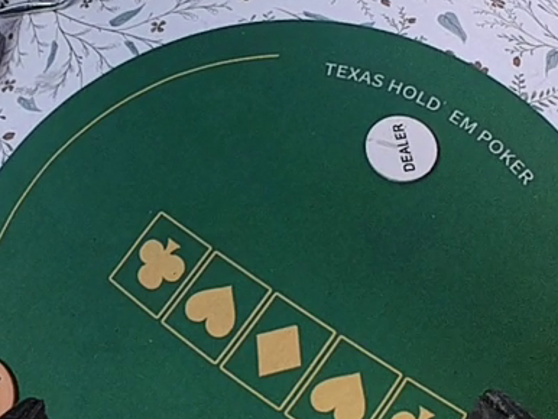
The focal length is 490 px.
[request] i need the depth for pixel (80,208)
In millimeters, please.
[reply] 315
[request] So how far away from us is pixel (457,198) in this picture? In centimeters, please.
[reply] 29.6
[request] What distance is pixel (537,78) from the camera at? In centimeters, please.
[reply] 32.6
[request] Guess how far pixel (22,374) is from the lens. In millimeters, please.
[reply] 274
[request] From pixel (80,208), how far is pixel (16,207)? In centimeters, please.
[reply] 5.4
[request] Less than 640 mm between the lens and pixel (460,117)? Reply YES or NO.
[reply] YES
